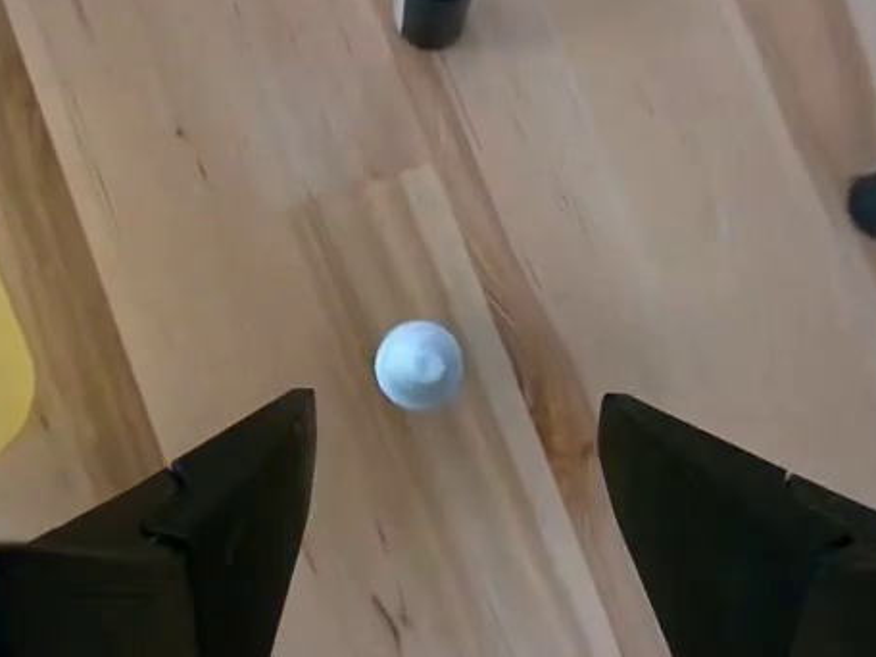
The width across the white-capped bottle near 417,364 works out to 1.7 centimeters.
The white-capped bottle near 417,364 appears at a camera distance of 11.2 centimeters.
